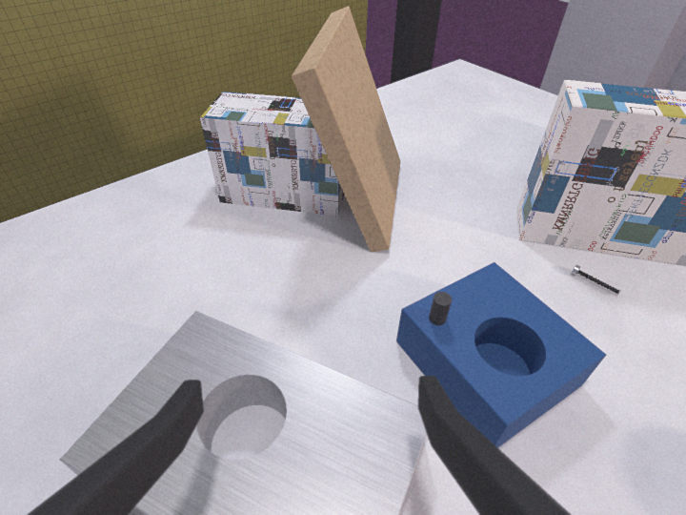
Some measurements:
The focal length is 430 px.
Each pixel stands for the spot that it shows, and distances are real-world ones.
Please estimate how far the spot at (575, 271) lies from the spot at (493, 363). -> 11.2 centimeters
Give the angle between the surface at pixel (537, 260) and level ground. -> 0°
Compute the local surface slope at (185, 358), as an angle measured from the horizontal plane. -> 0°
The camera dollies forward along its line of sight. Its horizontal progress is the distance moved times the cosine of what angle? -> 44°
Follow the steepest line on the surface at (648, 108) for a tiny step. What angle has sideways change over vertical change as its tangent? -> 89°
